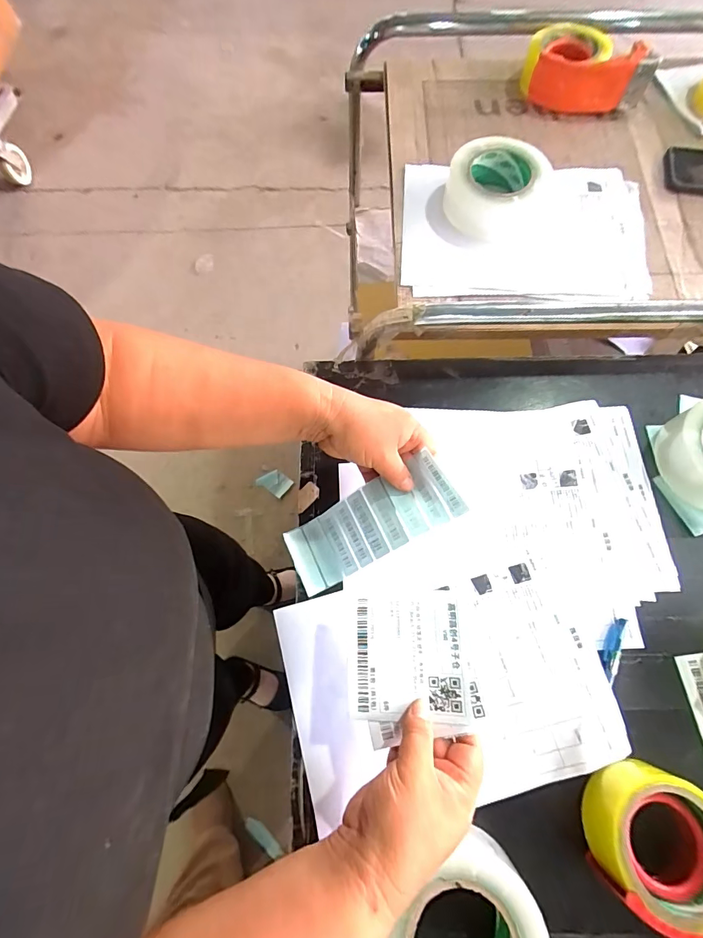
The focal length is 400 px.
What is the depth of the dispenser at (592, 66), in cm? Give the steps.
Edges: (521, 69), (654, 69)
True size ≈ 18.7 cm
Size in pixels = 654 − 521 = 133 px
Depth = focal length × true size / size in pixels = 400 × 18.7 / 133 = 56.2 cm
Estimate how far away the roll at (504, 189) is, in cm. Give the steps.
Edges: (444, 189), (547, 189)
True size ≈ 13.6 cm
Size in pixels = 547 − 444 = 103 px
Depth = focal length × true size / size in pixels = 400 × 13.6 / 103 = 52.8 cm
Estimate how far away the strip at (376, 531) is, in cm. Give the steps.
Edges: (294, 567), (450, 480)
True size ≈ 18.0 cm
Size in pixels = √((450 − 294)² + (567 − 480)²) = 179 px
Depth = focal length × true size / size in pixels = 400 × 18.0 / 179 = 40.2 cm
